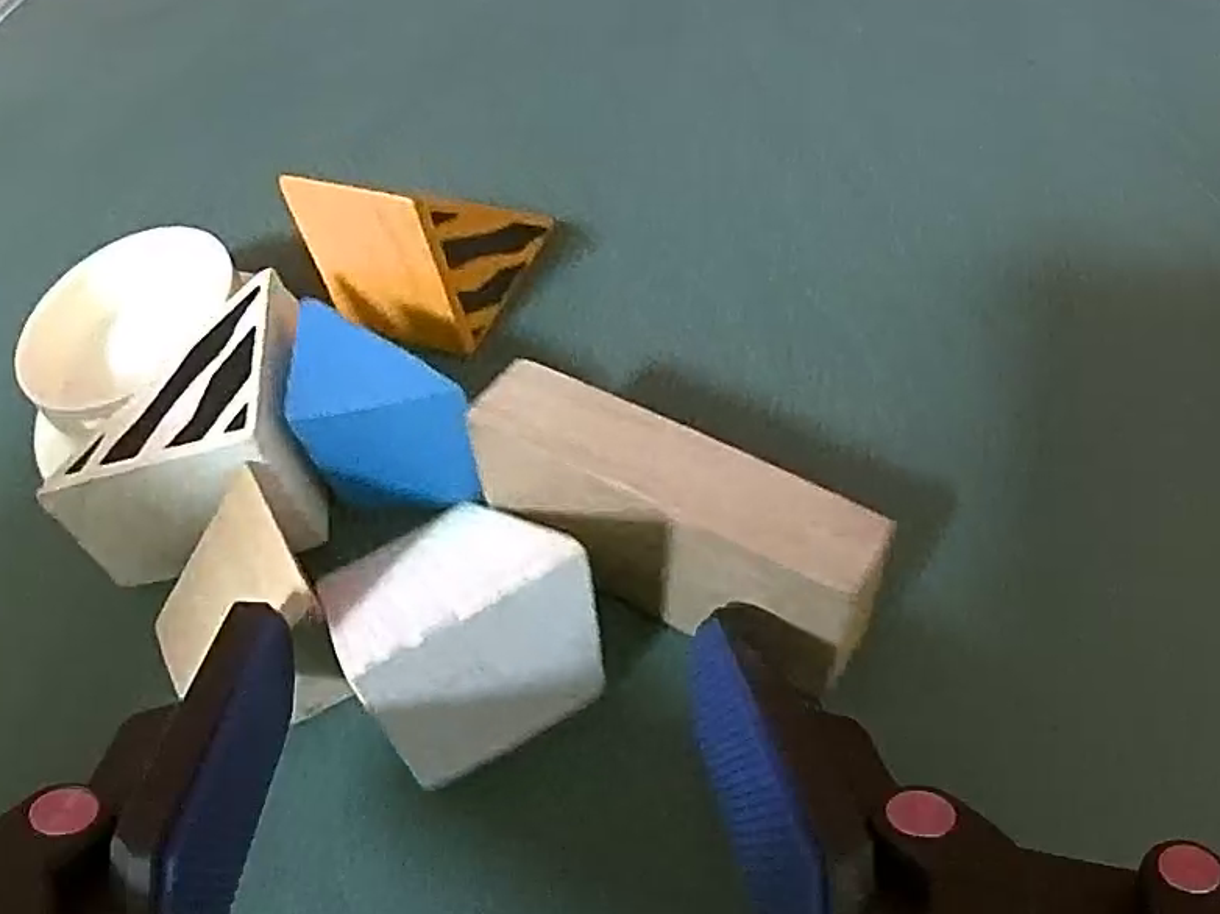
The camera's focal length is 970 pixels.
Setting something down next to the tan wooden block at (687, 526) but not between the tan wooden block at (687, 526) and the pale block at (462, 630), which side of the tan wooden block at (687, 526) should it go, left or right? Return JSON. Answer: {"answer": "right"}
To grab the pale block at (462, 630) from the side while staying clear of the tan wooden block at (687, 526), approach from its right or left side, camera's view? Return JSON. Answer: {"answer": "left"}
